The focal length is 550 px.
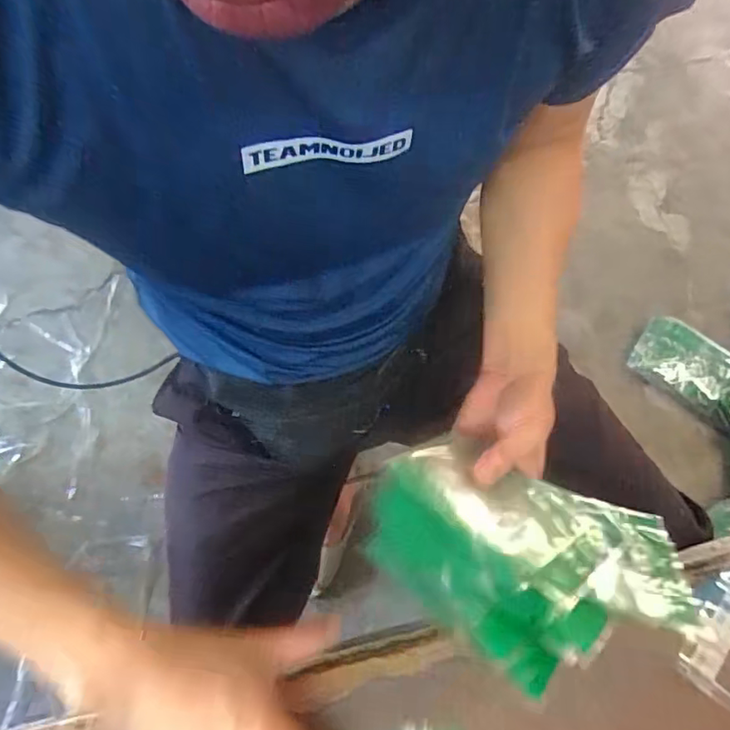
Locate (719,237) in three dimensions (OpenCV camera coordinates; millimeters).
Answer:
(903, -325, 1392)

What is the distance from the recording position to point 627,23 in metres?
0.38

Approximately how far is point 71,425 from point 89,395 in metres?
0.07

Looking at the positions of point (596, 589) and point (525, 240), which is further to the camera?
point (525, 240)

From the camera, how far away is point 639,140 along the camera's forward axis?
4.515ft

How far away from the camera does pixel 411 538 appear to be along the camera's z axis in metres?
0.36

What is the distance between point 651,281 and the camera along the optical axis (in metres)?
1.41

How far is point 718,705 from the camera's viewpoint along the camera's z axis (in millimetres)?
362

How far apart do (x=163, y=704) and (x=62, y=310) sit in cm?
108.6

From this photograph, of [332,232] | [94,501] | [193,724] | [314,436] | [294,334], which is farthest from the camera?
[94,501]

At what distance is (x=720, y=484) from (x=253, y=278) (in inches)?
46.98

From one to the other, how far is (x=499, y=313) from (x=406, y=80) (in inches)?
7.85

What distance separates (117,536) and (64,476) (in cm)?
16.0

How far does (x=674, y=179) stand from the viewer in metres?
1.33

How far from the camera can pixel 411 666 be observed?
36.8cm

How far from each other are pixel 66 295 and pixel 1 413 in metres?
0.28

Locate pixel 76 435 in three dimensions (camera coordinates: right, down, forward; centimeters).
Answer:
(-58.5, 14.3, 111.0)

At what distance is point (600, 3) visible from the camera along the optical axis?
0.38 meters

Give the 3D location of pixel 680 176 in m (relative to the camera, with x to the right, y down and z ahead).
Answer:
(0.767, -0.458, 1.330)

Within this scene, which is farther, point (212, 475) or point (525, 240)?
point (212, 475)

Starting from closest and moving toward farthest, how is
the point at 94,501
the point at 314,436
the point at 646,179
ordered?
the point at 314,436, the point at 94,501, the point at 646,179

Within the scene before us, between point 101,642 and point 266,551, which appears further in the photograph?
point 266,551

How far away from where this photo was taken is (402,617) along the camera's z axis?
1058mm
